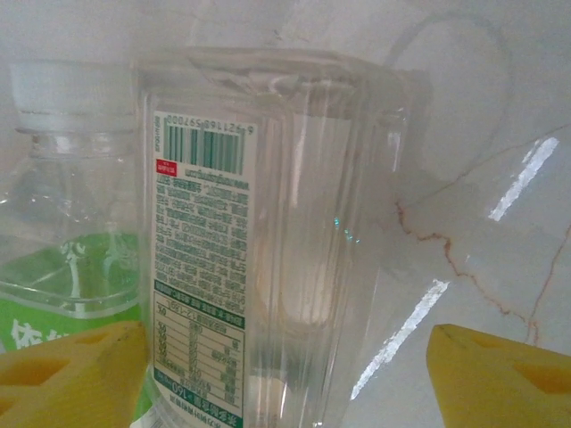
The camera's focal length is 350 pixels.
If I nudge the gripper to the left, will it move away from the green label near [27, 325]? No.
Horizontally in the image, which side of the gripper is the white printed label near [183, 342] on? Left.
